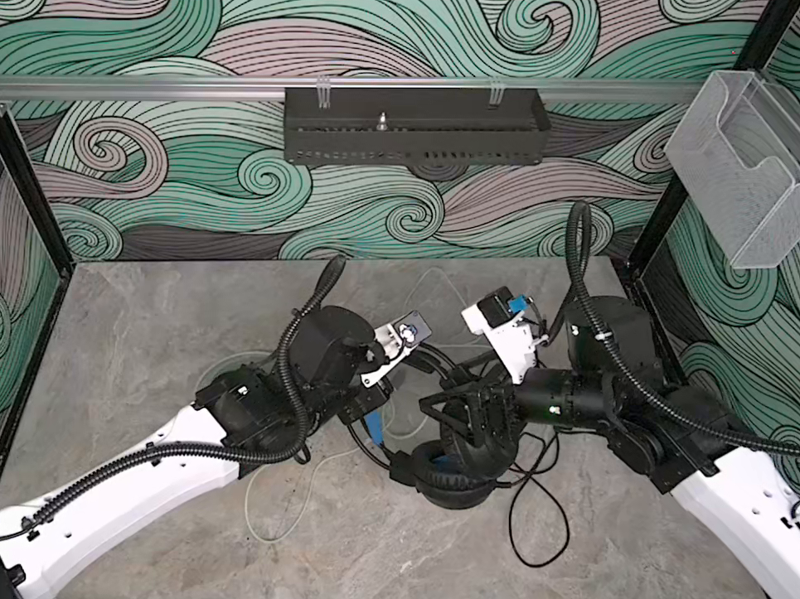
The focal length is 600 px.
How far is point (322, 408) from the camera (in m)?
0.565
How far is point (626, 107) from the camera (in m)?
1.032
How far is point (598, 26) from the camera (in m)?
0.926
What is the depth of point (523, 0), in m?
0.898
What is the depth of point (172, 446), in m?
0.482
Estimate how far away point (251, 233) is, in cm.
123.6
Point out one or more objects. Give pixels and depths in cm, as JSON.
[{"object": "aluminium horizontal rail", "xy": [584, 86], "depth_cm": 98.1}]
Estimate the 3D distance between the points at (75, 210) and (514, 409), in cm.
95.3
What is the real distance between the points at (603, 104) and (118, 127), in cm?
83.8
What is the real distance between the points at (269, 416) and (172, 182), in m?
0.765
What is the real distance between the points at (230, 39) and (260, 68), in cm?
6.4
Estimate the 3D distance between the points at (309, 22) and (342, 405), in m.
0.617
